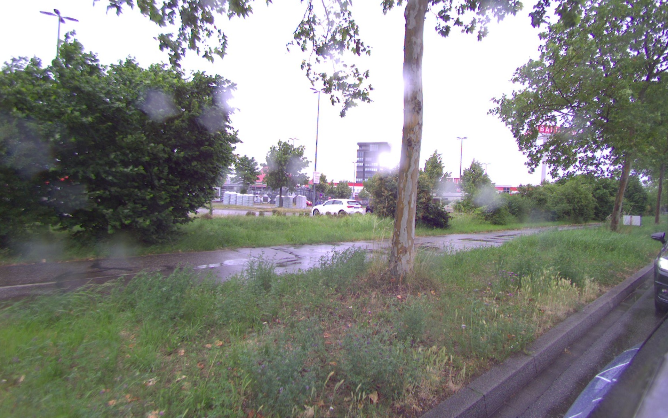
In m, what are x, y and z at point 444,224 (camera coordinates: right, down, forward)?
(6.23, 1.03, 18.73)

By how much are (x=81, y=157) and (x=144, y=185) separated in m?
1.50

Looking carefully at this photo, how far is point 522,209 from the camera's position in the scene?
26.2m

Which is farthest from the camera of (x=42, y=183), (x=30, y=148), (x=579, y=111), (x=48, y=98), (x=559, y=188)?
(x=559, y=188)

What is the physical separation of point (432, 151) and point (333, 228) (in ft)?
71.0

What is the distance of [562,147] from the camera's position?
17463 mm

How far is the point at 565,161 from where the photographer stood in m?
18.4

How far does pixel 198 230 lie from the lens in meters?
12.1

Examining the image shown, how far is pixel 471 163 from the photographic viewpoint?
124ft

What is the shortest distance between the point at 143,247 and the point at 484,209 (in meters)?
20.7

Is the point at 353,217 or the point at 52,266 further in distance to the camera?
the point at 353,217

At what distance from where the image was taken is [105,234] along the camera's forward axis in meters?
8.87

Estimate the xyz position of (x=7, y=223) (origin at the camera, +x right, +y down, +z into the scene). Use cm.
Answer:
(-677, 38, 724)

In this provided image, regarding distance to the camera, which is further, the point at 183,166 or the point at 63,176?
the point at 63,176

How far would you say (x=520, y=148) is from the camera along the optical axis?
1739cm

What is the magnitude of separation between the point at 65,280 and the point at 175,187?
3225 mm

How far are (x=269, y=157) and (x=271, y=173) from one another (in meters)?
1.74

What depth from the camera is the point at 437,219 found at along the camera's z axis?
732 inches

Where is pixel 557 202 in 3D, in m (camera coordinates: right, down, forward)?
(20.07, -0.23, 30.39)

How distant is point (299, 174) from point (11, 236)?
30938 mm

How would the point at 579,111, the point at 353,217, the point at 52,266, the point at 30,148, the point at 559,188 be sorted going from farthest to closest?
the point at 559,188 → the point at 353,217 → the point at 579,111 → the point at 30,148 → the point at 52,266

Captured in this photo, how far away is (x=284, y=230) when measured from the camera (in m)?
13.9
